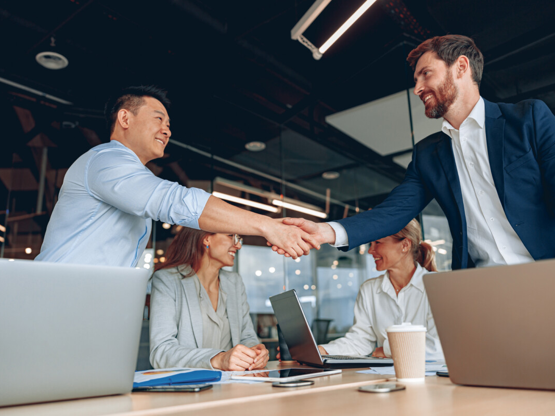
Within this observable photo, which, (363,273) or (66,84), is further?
(363,273)

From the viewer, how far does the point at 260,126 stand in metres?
5.34

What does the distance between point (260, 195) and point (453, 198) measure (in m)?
4.08

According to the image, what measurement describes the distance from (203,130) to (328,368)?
4.33m

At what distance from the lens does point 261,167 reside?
5.73m

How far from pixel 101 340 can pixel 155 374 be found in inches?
14.4

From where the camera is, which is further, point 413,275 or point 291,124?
point 291,124

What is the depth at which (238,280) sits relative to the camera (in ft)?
8.50

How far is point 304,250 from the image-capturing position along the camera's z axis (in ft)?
6.68

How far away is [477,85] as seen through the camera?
1.91m

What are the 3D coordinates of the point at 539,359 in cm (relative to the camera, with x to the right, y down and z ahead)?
(47, 27, 76)

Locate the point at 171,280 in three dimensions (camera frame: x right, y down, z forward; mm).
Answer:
(-544, 369, 2174)

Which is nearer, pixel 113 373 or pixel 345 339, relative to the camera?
pixel 113 373

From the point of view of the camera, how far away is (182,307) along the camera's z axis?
2.11 metres

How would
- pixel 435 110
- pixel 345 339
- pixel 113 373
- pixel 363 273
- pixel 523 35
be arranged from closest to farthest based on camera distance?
1. pixel 113 373
2. pixel 435 110
3. pixel 345 339
4. pixel 523 35
5. pixel 363 273

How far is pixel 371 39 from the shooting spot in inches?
149

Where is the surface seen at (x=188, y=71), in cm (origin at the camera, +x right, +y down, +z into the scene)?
(-87, -133, 413)

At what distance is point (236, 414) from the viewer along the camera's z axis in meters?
0.67

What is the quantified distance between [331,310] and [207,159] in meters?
2.62

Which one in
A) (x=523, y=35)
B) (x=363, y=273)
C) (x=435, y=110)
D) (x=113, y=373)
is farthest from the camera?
(x=363, y=273)

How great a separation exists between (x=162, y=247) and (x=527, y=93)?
5.01m

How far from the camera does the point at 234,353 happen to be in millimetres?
1493

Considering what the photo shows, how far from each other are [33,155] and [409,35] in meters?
4.60
